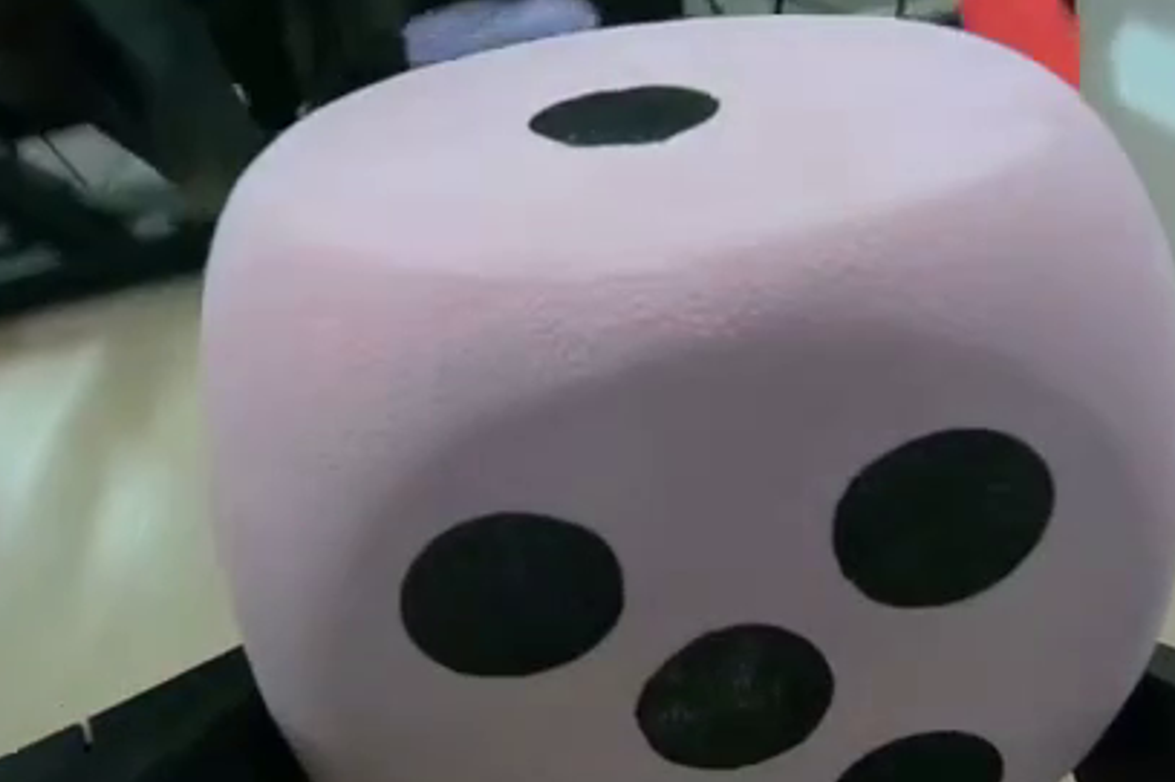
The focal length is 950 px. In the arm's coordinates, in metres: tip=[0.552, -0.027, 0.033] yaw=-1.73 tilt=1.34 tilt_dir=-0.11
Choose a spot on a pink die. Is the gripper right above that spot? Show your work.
Pink die: at (702, 463)
Spot straight below the gripper: (709, 650)
Offset right in the image ~ 0.004 m
Offset up in the image ~ -0.029 m, after correcting for the viewing angle (in raw pixels, the point is above the landing spot)
Image right, in the arm's axes = (cos(yaw), sin(yaw)) = (cos(-1.73), sin(-1.73)) = (-0.159, -0.987)
Image up, in the arm's axes = (-sin(yaw), cos(yaw)) = (0.987, -0.159)
Move = offset right * image right + offset up * image up = 0.004 * (-0.159, -0.987) + (-0.029) * (0.987, -0.159) = (-0.029, 0.001) m
Goal = tip + move = (0.552, -0.027) + (-0.029, 0.001) = (0.523, -0.026) m
Distance to move = sqrt((-0.029)**2 + 0.001**2) = 0.029 m
Lined up (within 0.02 m)? 0.029 >= 0.02, so no
